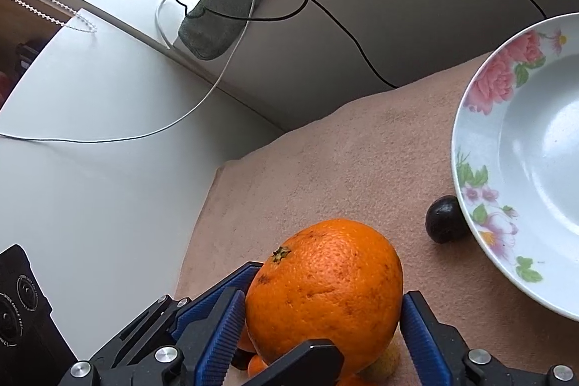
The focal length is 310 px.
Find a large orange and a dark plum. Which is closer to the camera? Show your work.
Large orange: pixel (324, 295), depth ≈ 9.5 cm
Dark plum: pixel (444, 219), depth ≈ 15.9 cm
Depths: 9.5 < 15.9
Closer to the camera: large orange
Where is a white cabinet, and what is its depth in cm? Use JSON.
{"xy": [67, 200], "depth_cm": 31.8}
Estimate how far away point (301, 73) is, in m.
0.440
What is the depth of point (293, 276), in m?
0.102
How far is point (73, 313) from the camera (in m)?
0.302
